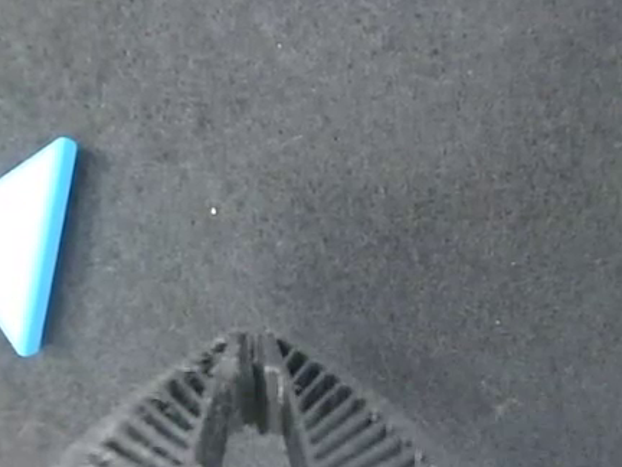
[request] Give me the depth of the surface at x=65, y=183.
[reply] Its depth is about 14.4 cm.
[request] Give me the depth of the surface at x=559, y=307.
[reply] About 13.9 cm.
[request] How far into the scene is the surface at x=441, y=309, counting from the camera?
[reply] About 14.1 cm from the camera.
